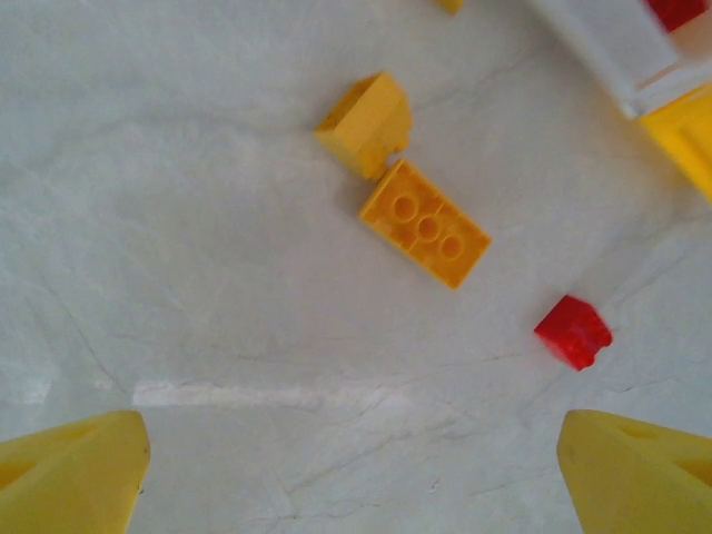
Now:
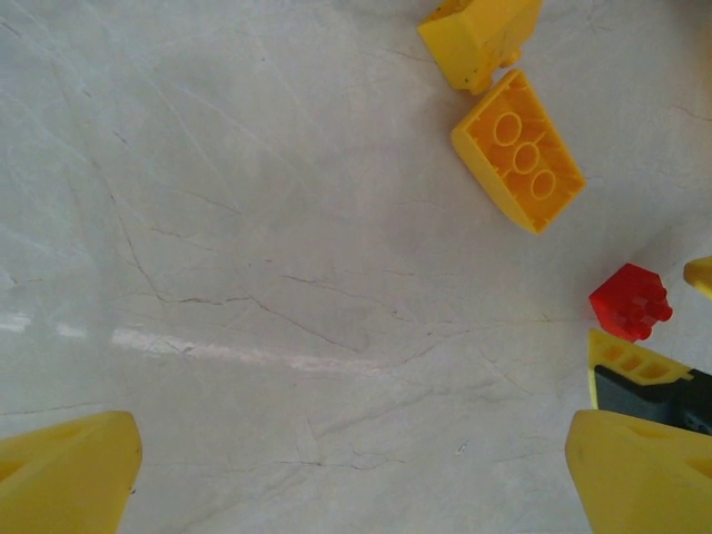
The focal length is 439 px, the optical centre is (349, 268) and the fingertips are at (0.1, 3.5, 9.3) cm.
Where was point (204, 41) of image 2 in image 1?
[128, 180]
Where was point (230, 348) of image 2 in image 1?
[193, 425]
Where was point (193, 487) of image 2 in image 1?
out of view
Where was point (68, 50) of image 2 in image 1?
[18, 207]
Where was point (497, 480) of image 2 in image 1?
[479, 511]
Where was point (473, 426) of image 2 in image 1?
[442, 464]
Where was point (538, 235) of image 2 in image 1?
[457, 290]
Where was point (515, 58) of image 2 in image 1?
[404, 144]
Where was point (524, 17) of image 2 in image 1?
[394, 119]
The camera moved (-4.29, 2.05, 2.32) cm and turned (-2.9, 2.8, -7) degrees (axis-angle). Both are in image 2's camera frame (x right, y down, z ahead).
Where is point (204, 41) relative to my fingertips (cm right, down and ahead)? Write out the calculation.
Same point in image 1: (128, 180)
Lens distortion: small
With the camera's turn undone = (128, 180) rotated by (2.9, -2.8, 7) degrees = (112, 125)
Shift in x = 112 - 204 = -92 px
Pixels from centre = 112 - 349 = -237 px
Depth = (focal length * move right - pixels from centre * move ahead) / shift = (439 * (-4.29) - (-237) * 2.32) / (-92) = (-1883.31 - (-549.84)) / (-92) = -1333.47 / (-92) = 14.5 cm
Right of the camera ≈ -4.9 cm
Down from the camera ≈ -7.6 cm
From the fingertips = (right, down, depth) - fingertips = (-4.9, -7.6, 14.5) - (0.1, 3.5, 9.3) = (-5.0, -11.1, 5.2) cm
If I closed now, would that point be between the fingertips? no
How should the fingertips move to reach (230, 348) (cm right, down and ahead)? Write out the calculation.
Same point in image 1: (193, 425)
Lens distortion: small
With the camera's turn undone = (193, 425) rotated by (2.9, -2.8, 7) degrees = (154, 382)
Shift in x = 154 - 230 = -76 px
Pixels from centre = 154 - 349 = -195 px
Depth = (focal length * move right - pixels from centre * move ahead) / shift = (439 * (-4.29) - (-195) * 2.32) / (-76) = (-1883.31 - (-452.4)) / (-76) = -1430.91 / (-76) = 18.8 cm
Right of the camera = (x - centre x) * depth / focal length = (230 - 349) * 18.8 / 439 = -5.1 cm
Down from the camera = (y - centre y) * depth / focal length = (348 - 268) * 18.8 / 439 = 3.4 cm
From the fingertips = (right, down, depth) - fingertips = (-5.1, 3.4, 18.8) - (0.1, 3.5, 9.3) = (-5.2, -0.1, 9.5) cm
If I closed now, would that point be between the fingertips? no
